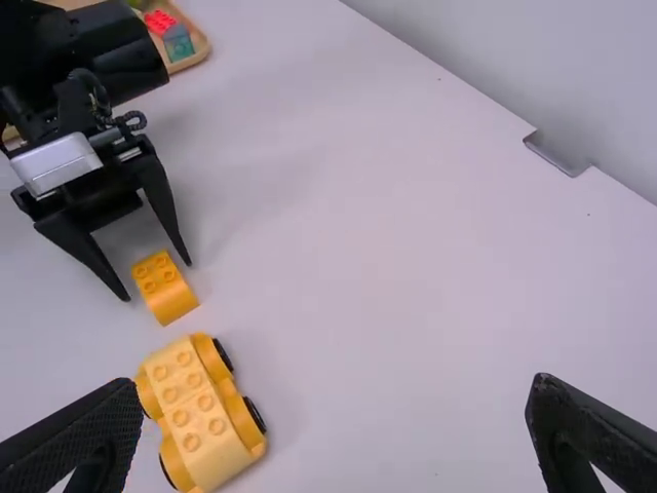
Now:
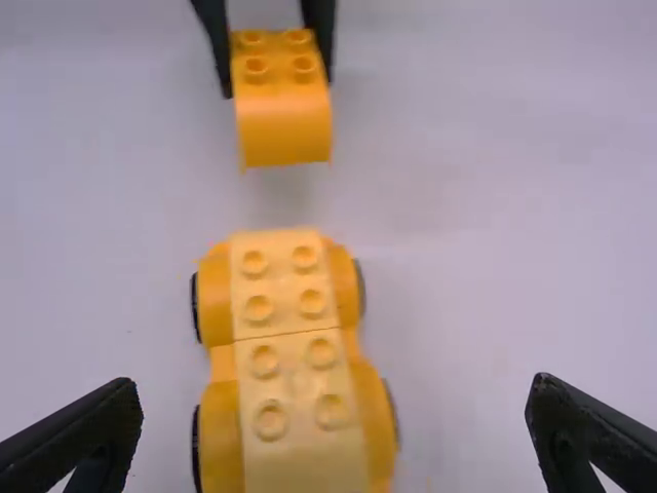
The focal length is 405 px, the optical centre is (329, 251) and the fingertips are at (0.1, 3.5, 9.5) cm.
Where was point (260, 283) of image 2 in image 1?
[165, 381]
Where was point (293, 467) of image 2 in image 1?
[207, 458]
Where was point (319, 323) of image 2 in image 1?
[200, 387]
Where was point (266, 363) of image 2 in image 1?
[180, 418]
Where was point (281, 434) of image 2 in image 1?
[197, 446]
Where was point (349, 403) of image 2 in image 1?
[224, 419]
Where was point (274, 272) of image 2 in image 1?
[170, 372]
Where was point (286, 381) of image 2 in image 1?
[192, 422]
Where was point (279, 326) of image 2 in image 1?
[181, 398]
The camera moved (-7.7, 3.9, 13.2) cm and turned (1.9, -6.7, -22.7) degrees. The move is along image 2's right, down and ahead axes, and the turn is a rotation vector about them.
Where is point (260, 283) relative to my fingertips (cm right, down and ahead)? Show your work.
Match in image 1: (165, 381)
Lens distortion: small
Without the rotation = (165, 381) rotated by (-1.9, 6.7, 22.7) degrees = (178, 327)
Parallax in x = 178 − 260 = -82 px
Pixels from centre = 178 − 329 = -151 px
Depth = (focal length × move right − pixels from centre × move ahead) / parallax = (405 × (-7.7) − (-151) × 13.2) / (-82) = (-3118.5 − (-1993.2)) / (-82) = -1125.3 / (-82) = 13.7 cm
Right of the camera = (x − centre x) × depth / focal length = (260 − 329) × 13.7 / 405 = -2.3 cm
Down from the camera = (y − centre y) × depth / focal length = (283 − 251) × 13.7 / 405 = 1.1 cm
From the fingertips = (right, down, depth) − fingertips = (-2.3, 1.1, 13.7) − (0.1, 3.5, 9.5) = (-2.4, -2.4, 4.2) cm
Between the fingers? no
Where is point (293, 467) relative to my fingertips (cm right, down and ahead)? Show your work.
Match in image 1: (207, 458)
Lens distortion: small
Without the rotation = (207, 458) rotated by (-1.9, 6.7, 22.7) degrees = (184, 414)
Parallax in x = 184 − 293 = -109 px
Pixels from centre = 184 − 329 = -145 px
Depth = (focal length × move right − pixels from centre × move ahead) / parallax = (405 × (-7.7) − (-145) × 13.2) / (-109) = (-3118.5 − (-1914)) / (-109) = -1204.5 / (-109) = 11.1 cm
Right of the camera = (x − centre x) × depth / focal length = (293 − 329) × 11.1 / 405 = -1.0 cm
Down from the camera = (y − centre y) × depth / focal length = (467 − 251) × 11.1 / 405 = 5.9 cm
From the fingertips = (right, down, depth) − fingertips = (-1.0, 5.9, 11.1) − (0.1, 3.5, 9.5) = (-1.1, 2.4, 1.6) cm
Between the fingers? no
